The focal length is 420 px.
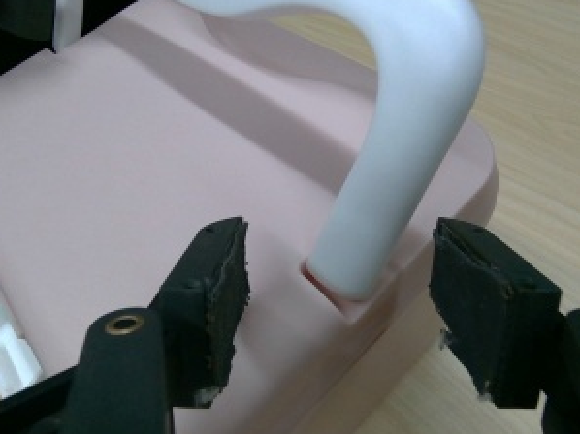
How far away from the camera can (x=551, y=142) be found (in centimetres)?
30.7

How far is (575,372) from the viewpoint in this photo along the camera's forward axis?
59 mm

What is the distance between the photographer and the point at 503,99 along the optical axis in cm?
34.0

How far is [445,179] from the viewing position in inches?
5.61

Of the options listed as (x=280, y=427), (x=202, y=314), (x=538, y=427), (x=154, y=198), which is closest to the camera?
(x=202, y=314)

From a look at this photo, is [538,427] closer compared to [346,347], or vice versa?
[346,347]

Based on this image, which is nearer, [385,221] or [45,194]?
[385,221]

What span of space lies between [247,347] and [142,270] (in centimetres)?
4.6

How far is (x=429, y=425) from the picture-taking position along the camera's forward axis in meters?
0.220

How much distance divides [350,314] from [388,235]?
2.3 cm

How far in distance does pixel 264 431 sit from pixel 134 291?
5.3 cm

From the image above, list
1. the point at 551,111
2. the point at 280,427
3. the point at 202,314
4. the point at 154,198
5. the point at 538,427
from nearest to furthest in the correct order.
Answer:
the point at 202,314, the point at 280,427, the point at 154,198, the point at 538,427, the point at 551,111

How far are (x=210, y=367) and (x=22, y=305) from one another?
0.085m

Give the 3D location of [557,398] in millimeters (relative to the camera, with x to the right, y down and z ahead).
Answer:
(43, 29, 66)

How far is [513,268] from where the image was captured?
0.237 feet

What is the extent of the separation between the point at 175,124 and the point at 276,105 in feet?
0.139

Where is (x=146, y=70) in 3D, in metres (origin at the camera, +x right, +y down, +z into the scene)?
(-0.067, -0.069, 0.200)

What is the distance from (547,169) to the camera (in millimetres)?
295

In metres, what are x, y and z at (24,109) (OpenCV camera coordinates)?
(-0.117, -0.048, 0.189)

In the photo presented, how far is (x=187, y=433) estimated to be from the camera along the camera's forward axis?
0.282 feet

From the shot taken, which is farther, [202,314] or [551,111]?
[551,111]

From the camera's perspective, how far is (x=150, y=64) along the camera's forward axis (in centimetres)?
20.2

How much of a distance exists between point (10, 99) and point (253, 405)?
0.184 metres
